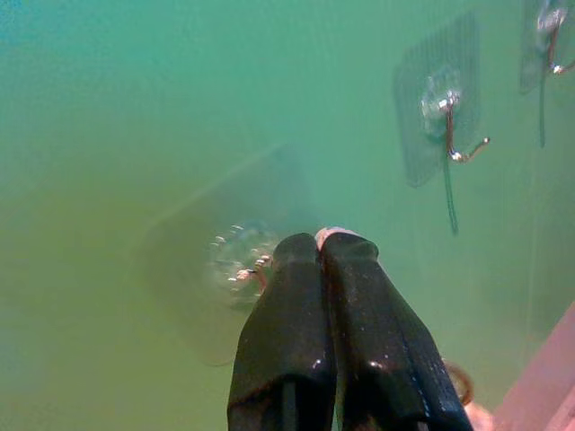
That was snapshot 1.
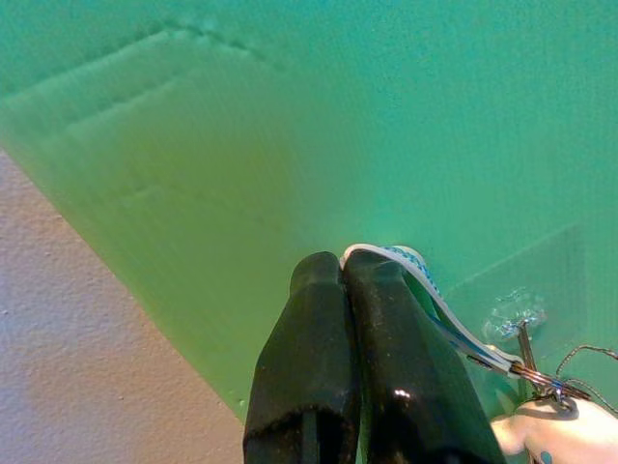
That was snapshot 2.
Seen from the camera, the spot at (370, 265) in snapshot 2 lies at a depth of 9.1 centimetres.
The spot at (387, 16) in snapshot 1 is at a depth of 14.2 centimetres.
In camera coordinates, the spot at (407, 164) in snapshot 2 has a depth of 10.2 centimetres.
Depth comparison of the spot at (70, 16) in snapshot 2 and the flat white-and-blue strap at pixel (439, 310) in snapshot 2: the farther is the flat white-and-blue strap at pixel (439, 310) in snapshot 2.
